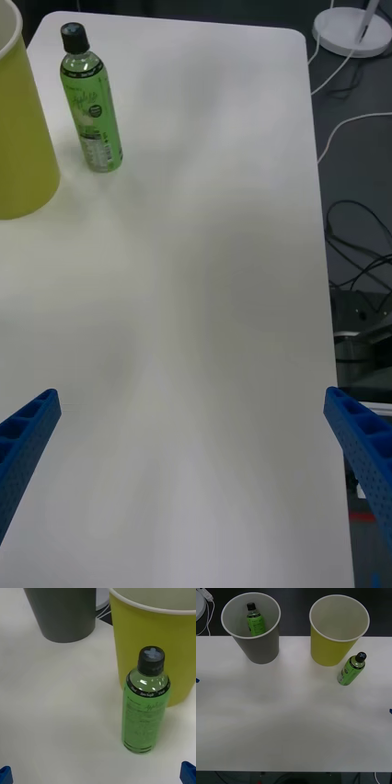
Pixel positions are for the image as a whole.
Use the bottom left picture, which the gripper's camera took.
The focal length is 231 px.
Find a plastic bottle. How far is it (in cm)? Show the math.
Pixel: (146, 702)
Edges: (123, 694), (166, 705)
Apparent size = √((166 - 123)² + (705 - 694)²) = 44 px
True size ≈ 5.8 cm
Distance from the camera = focal length · true size / apparent size = 231 · 5.8 / 44 = 30.4 cm
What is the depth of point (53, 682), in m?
0.530
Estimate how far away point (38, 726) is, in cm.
45.7
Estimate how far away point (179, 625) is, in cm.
28.9
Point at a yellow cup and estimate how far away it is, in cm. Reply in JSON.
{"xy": [170, 620], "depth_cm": 28.5}
